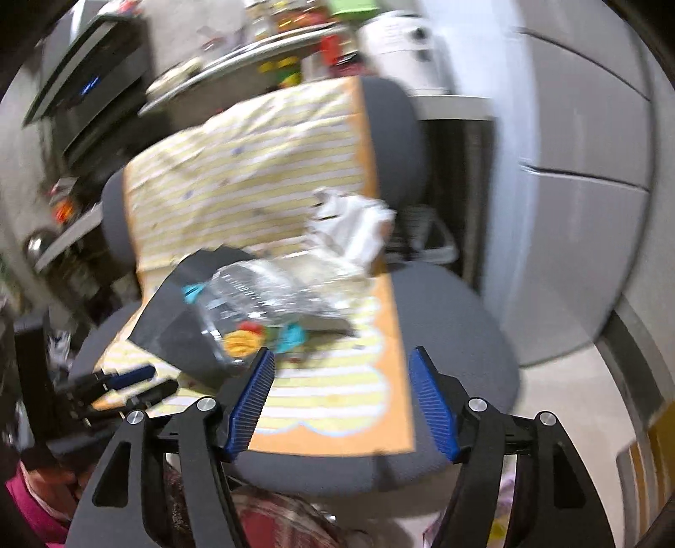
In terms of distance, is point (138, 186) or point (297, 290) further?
point (138, 186)

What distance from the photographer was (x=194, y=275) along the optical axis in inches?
12.55

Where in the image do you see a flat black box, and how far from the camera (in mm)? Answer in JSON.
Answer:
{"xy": [181, 320], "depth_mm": 270}

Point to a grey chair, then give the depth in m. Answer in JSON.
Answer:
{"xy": [447, 312], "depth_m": 0.320}

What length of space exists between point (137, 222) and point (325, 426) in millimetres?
623

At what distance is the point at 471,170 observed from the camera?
48.6cm

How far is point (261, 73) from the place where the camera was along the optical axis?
65.0 cm

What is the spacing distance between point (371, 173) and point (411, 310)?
0.241 meters

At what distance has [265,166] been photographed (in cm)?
40.8

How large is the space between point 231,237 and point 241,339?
0.264m

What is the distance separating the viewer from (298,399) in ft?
0.851

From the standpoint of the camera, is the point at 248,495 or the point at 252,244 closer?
the point at 248,495

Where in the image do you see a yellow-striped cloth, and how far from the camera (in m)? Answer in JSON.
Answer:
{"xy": [261, 169], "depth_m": 0.409}

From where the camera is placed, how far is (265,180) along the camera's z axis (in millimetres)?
418

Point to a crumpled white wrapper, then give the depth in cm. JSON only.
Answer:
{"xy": [355, 220], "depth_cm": 41.6}

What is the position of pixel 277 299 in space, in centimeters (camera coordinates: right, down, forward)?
(-7.3, 1.3, 29.6)

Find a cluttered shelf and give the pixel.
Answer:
(252, 51)

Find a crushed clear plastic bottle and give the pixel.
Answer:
(275, 291)

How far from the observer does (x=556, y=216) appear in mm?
368

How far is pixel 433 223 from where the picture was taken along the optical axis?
765mm

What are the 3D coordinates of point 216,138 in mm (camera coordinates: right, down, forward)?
(-234, -280, 390)

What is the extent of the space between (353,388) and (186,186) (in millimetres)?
482

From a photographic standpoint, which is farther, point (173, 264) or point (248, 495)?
point (173, 264)
